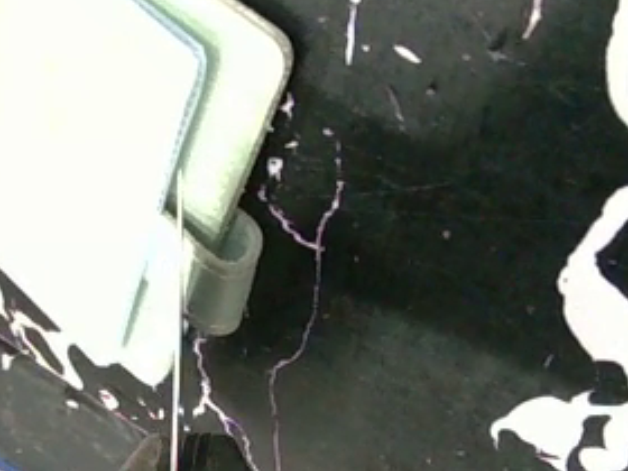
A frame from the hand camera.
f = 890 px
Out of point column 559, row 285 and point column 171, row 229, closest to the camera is point column 559, row 285.
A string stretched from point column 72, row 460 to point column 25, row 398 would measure 2.6cm.
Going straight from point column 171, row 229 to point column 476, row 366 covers 6.3cm.
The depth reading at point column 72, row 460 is 27.6cm.
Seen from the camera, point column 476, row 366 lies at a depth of 16.5cm.
